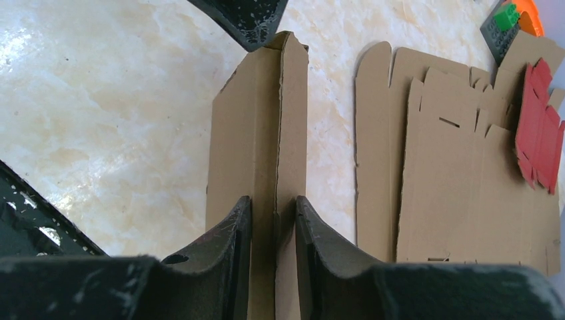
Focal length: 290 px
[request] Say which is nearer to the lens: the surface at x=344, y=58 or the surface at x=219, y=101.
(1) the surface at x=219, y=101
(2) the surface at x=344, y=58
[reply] (1) the surface at x=219, y=101
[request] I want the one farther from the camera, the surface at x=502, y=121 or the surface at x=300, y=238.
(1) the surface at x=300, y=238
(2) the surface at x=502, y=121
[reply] (2) the surface at x=502, y=121
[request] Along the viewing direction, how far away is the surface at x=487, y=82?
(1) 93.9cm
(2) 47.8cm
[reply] (2) 47.8cm
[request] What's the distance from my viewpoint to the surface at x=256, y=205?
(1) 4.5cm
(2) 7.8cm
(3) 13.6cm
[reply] (3) 13.6cm
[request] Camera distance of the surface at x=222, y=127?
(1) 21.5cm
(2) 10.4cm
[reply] (1) 21.5cm
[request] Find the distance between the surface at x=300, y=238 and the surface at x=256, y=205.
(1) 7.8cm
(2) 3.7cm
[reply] (2) 3.7cm
